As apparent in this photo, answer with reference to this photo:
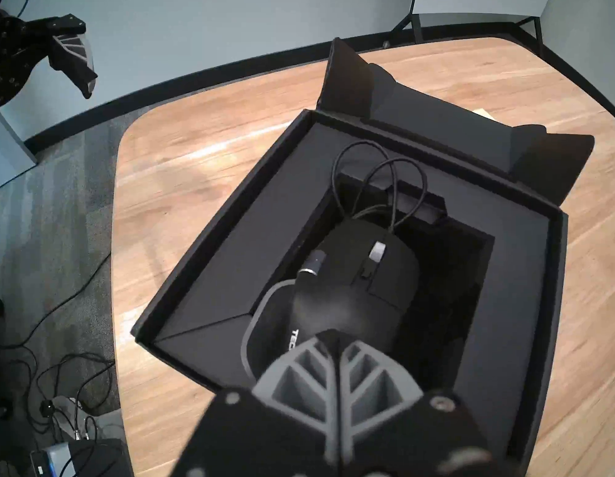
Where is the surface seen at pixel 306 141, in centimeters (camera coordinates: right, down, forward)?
(-0.2, -7.8, 24.0)

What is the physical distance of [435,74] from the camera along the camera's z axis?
21.58 inches

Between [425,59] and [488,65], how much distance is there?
0.148 m

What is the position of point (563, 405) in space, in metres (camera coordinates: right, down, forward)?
(0.278, 0.181, 0.253)

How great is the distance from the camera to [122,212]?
393mm

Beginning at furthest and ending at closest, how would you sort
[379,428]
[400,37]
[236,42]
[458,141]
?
[400,37]
[236,42]
[458,141]
[379,428]

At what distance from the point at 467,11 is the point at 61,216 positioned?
252.6 centimetres

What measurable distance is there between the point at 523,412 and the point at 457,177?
167 mm

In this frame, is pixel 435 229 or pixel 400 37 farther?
pixel 400 37

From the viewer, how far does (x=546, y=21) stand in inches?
69.81

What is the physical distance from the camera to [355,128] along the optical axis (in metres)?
0.238

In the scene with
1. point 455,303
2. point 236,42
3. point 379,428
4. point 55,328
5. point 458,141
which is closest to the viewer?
point 379,428

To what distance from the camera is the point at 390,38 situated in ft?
6.229

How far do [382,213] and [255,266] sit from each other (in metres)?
0.101

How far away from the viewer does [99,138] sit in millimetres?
1593

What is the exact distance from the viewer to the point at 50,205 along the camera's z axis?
137.6 centimetres

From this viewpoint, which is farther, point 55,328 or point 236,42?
point 236,42

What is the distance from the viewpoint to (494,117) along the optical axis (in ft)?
1.585

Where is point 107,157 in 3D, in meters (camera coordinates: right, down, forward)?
(-1.040, -0.425, 1.511)

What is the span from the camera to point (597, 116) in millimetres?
507

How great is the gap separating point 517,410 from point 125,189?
1.606 ft

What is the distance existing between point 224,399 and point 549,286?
205 millimetres

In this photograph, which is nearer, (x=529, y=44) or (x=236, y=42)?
(x=236, y=42)
